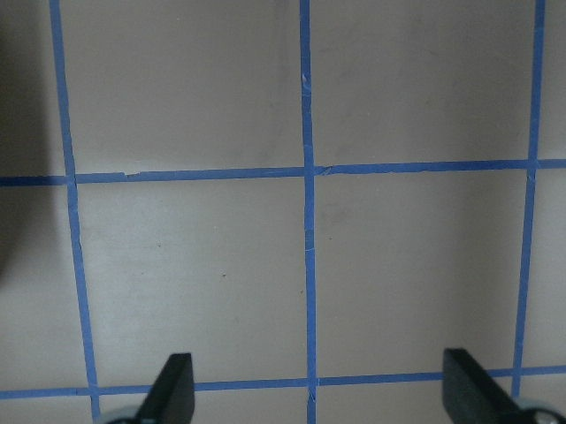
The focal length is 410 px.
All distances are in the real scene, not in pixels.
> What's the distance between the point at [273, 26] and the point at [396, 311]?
Best guess: 34.0 cm.
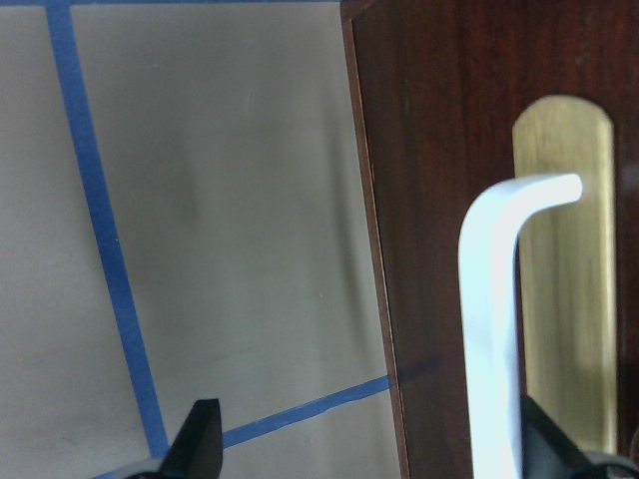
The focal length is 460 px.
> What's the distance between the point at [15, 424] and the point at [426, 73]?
Best guess: 25.2 cm.
